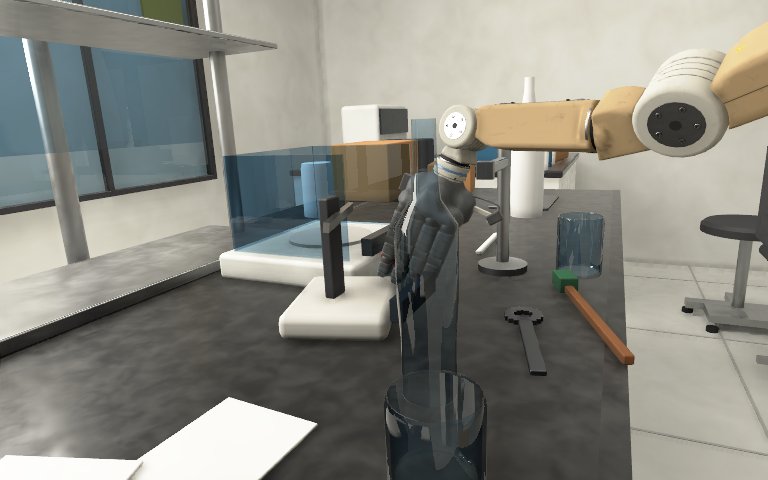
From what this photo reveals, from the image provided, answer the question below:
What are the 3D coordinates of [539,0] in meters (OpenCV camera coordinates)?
(1.209, -1.862, 3.807)

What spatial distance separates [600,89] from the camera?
12.379 feet

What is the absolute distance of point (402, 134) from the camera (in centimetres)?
384.0

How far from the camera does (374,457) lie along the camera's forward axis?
0.509 metres

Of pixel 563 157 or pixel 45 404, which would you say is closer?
pixel 45 404

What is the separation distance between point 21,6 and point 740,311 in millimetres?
3276

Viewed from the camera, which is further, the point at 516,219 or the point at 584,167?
the point at 584,167

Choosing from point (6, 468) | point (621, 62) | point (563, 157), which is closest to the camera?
point (6, 468)

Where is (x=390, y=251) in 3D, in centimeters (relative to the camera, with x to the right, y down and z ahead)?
(1.2, 2.1, 88.1)

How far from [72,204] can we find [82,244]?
105 millimetres

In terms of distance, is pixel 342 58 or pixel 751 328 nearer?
pixel 751 328

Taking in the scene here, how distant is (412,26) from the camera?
4.265 metres

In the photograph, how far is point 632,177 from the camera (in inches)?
150.42

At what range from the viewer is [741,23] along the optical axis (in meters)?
3.329

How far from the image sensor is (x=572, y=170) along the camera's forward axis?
11.587 feet

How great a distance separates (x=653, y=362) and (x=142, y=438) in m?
2.434

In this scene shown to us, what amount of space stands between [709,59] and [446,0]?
397.1cm

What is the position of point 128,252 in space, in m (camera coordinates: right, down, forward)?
(-0.680, 0.033, 1.303)

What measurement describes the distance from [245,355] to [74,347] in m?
0.302

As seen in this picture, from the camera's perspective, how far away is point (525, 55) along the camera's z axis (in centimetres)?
394.0

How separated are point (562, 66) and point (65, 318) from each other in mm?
3874

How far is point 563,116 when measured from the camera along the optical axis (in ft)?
2.246

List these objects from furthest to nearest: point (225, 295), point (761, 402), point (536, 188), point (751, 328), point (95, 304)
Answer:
point (751, 328), point (761, 402), point (536, 188), point (225, 295), point (95, 304)
